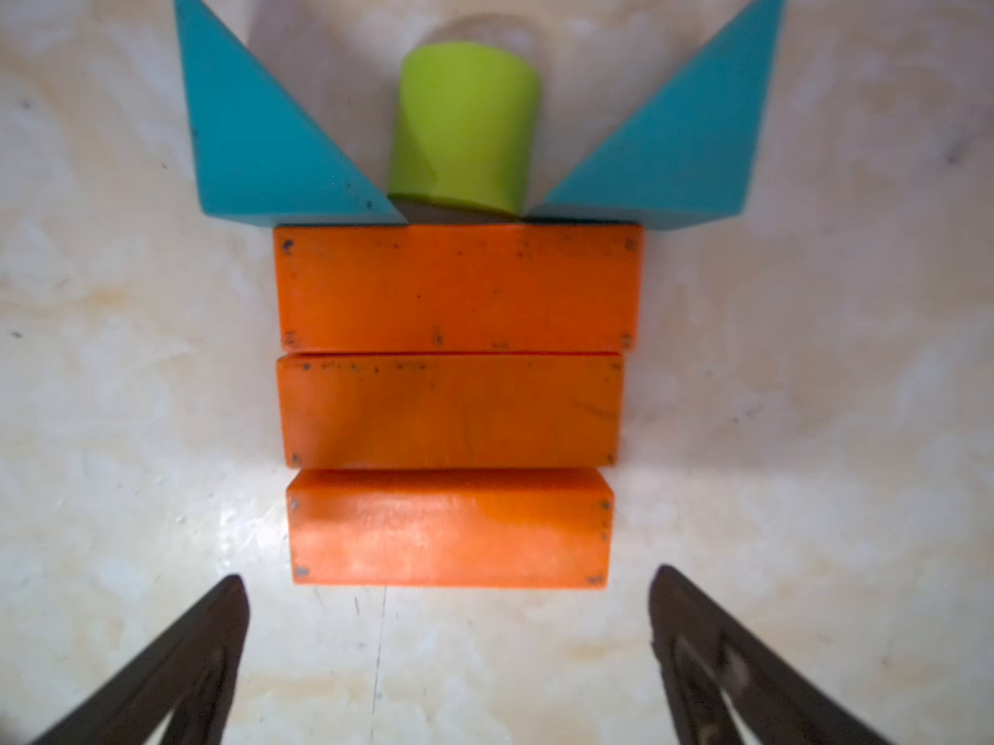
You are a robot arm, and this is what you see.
Is the lime cylinder at pixel (466, 126) located at a straight-line distance greater than 64 mm from the gripper's fingertips?
=> yes
What displacement of the lowest orange block at pixel (450, 526), in camera-frame left/right, up/down and forward/back, would make it coincide with the lime cylinder at pixel (466, 126)?
=> 3 mm to the right, 90 mm up, 18 mm back
